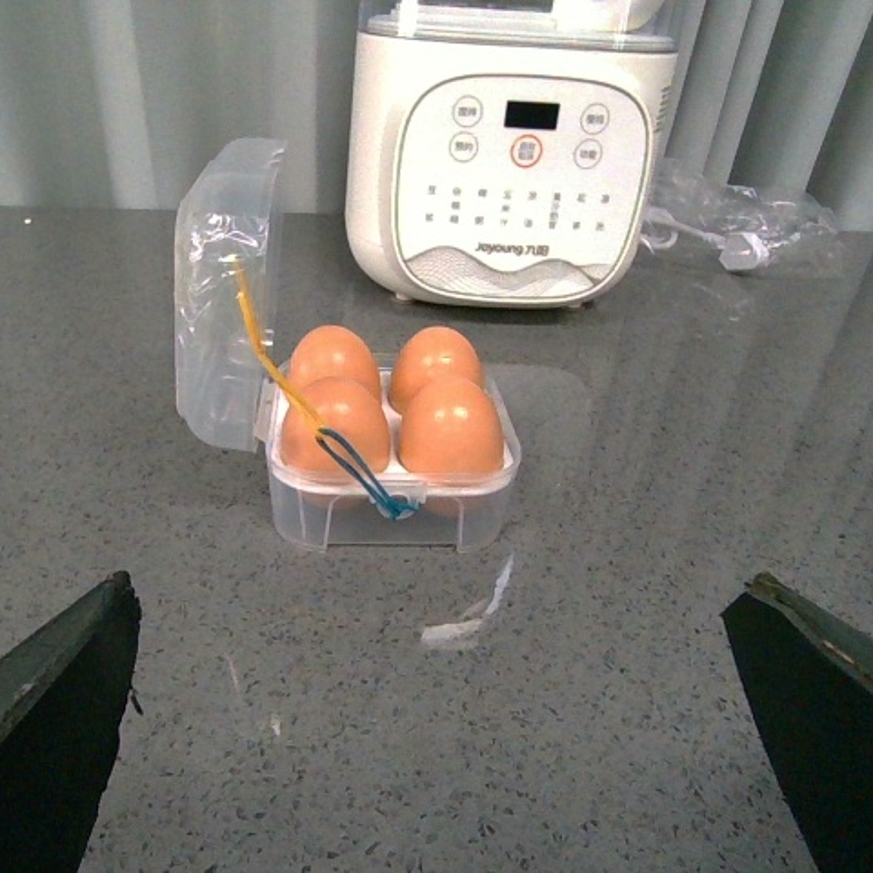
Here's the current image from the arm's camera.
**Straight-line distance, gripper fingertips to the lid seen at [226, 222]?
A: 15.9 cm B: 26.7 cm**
A

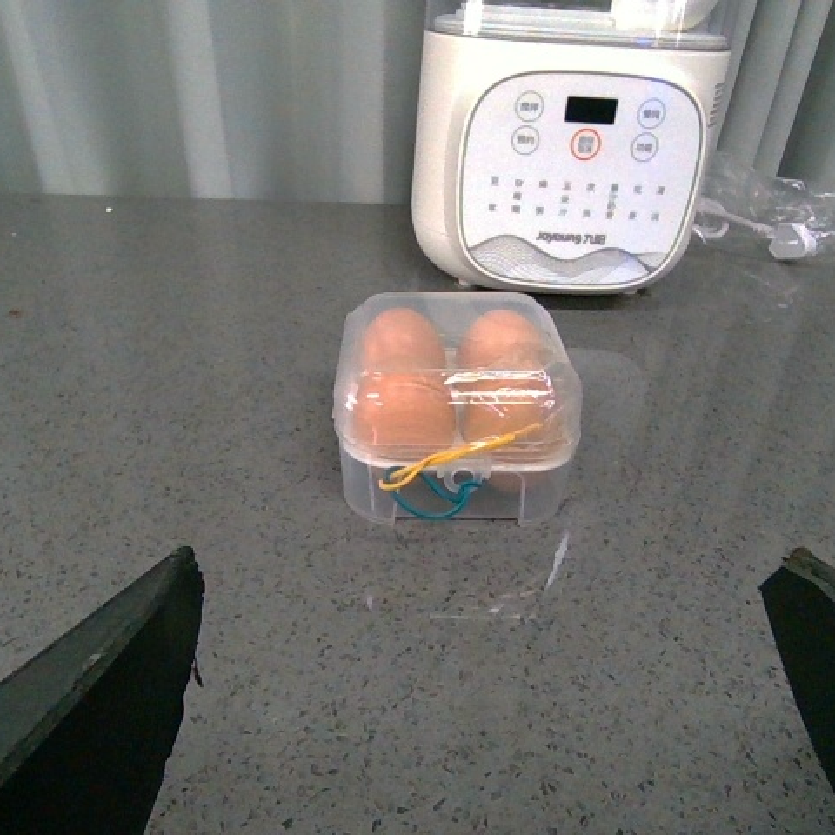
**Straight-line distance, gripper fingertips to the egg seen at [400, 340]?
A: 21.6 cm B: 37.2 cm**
A

